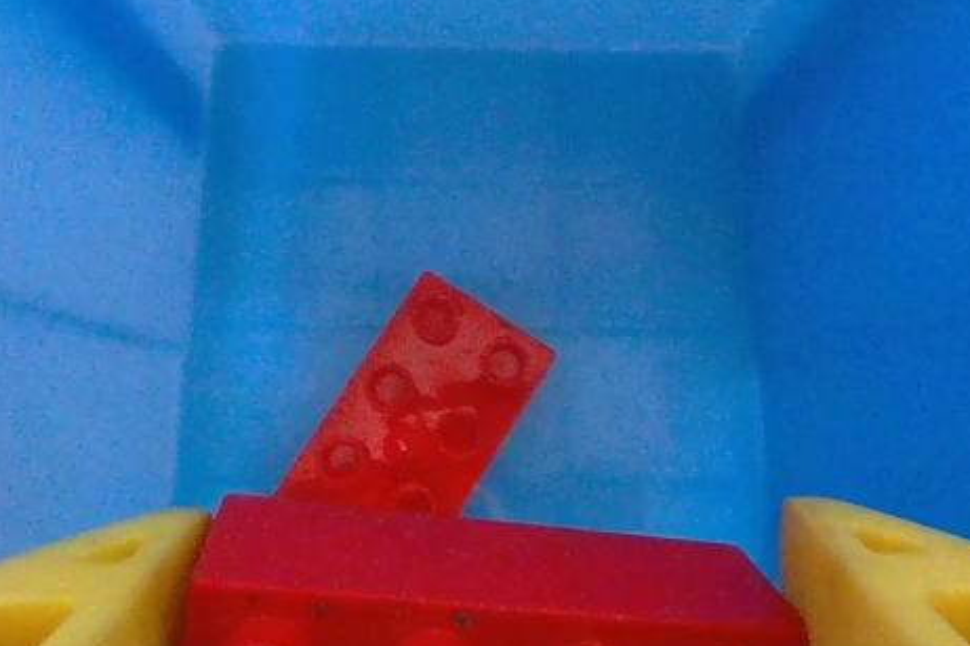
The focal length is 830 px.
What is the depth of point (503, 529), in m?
0.09
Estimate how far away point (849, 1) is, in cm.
13.9
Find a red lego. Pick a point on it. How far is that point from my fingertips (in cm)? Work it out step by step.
Where the fingertips would meet: pixel (491, 551), depth ≈ 9.3 cm
Red lego: pixel (358, 623), depth ≈ 7.3 cm
Forward = object depth - fingertip depth = 7.3 - 9.3 = -2.0 cm
Right of the fingertips ≈ -1.2 cm
Down from the fingertips ≈ -0.1 cm
Distance = sqrt(forward^2 + right^2 + down^2) = sqrt((-2.0)^2 + (-1.2)^2 + (-0.1)^2) = 2.3 cm
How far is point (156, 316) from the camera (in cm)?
16.9
